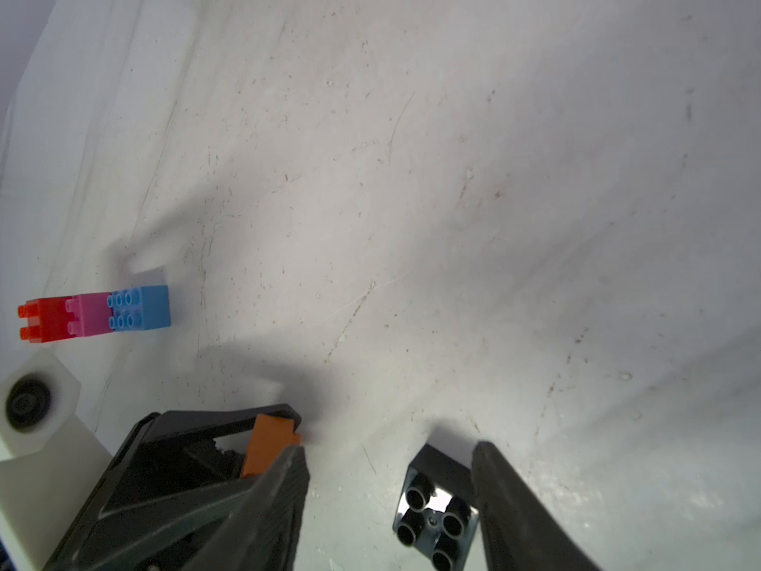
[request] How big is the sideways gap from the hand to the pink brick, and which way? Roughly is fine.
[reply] My estimate is 24 centimetres left.
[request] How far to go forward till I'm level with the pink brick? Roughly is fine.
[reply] 15 centimetres along the approach axis.
